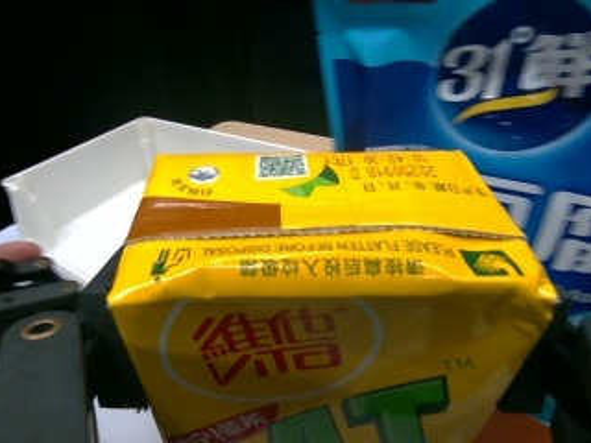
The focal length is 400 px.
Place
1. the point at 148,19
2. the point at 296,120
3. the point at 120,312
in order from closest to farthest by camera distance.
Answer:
the point at 120,312 → the point at 148,19 → the point at 296,120

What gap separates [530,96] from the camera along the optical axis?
6.83 inches

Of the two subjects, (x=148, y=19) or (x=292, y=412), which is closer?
(x=292, y=412)

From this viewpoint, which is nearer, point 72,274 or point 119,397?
point 119,397

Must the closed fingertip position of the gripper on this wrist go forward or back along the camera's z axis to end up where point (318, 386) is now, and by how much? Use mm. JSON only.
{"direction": "back", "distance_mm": 39}

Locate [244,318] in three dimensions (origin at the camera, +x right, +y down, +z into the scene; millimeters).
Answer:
(-8, 15, 64)

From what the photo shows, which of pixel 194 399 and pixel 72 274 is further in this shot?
pixel 72 274

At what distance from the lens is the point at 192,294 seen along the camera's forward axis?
0.199 ft

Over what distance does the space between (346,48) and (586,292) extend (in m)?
0.155

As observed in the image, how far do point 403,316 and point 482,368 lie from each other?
0.067ft

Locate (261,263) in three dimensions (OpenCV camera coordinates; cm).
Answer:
(-0.5, 0.7, 6.3)

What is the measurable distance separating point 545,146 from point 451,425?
0.460 feet

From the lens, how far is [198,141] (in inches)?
18.82

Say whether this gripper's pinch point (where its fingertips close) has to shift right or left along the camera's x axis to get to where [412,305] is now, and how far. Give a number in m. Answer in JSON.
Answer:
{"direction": "right", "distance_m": 0.018}

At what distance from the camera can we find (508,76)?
0.175 m

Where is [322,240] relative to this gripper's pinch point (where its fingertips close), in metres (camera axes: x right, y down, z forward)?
(0.004, -0.003, -0.045)

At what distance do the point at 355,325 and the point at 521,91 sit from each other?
155mm

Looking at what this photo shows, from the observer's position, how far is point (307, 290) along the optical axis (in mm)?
62

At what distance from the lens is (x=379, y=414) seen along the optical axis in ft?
0.259

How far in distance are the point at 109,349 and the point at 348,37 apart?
180 mm

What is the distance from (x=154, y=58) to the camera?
4.899 feet

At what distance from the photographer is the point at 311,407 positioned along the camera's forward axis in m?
0.077

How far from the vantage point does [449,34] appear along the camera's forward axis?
0.178 meters

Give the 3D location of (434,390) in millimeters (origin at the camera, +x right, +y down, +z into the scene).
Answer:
(26, 31, 76)

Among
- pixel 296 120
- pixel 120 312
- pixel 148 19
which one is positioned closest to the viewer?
pixel 120 312

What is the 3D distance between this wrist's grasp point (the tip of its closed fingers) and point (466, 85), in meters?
0.123

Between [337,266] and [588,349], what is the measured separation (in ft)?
0.143
